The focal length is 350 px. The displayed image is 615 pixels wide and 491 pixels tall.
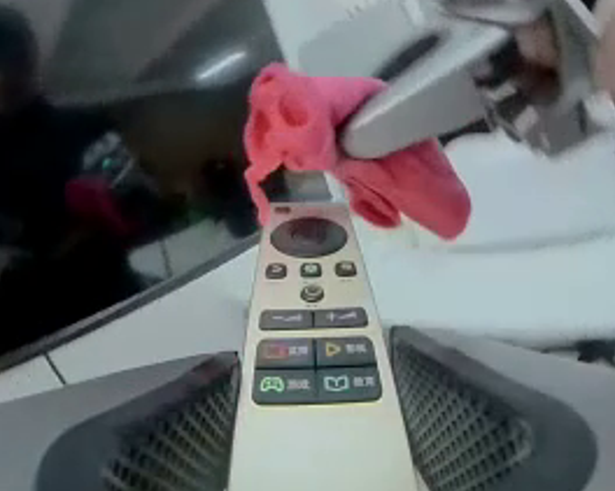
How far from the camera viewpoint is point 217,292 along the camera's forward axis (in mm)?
979

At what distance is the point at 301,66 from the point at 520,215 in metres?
1.062

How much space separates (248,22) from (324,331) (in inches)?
17.84

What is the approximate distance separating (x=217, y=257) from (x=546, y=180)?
604 millimetres

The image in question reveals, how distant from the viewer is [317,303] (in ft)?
0.418

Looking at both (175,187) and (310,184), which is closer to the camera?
(175,187)

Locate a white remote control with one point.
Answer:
(313,392)

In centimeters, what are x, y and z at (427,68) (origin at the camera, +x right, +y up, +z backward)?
(6.0, 8.5, -15.1)

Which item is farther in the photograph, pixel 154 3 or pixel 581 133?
pixel 154 3

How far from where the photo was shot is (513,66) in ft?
0.484

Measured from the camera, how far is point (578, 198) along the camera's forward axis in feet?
1.873

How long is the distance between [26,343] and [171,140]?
236mm

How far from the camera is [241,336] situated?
3.402 feet

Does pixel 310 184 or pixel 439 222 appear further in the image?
pixel 310 184

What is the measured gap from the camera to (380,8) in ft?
3.326

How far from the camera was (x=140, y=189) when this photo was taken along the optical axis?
12.82 inches

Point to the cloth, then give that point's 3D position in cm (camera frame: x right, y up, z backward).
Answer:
[415, 187], at (5.7, 2.9, -17.8)

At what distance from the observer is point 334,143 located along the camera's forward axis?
17.2 centimetres

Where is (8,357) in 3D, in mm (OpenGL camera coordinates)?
(-243, -104, -243)
